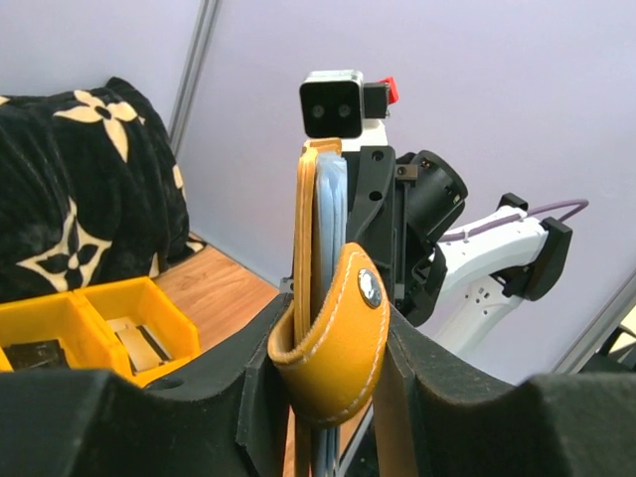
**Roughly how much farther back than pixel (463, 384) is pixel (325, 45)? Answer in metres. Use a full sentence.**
Relative to pixel (463, 384), pixel (325, 45) is further back by 0.814 m.

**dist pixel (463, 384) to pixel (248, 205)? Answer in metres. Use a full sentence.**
The straight-line distance between pixel (463, 384) and pixel (248, 205) is 1.009 m.

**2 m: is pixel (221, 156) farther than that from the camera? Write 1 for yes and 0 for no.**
0

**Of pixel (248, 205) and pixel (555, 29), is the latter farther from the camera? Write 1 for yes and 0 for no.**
0

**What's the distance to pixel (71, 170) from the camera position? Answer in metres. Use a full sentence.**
Pixel (71, 170) appears at a camera distance of 0.635 m.

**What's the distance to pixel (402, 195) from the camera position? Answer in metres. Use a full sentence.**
Pixel (402, 195) sits 0.283 m from the camera.

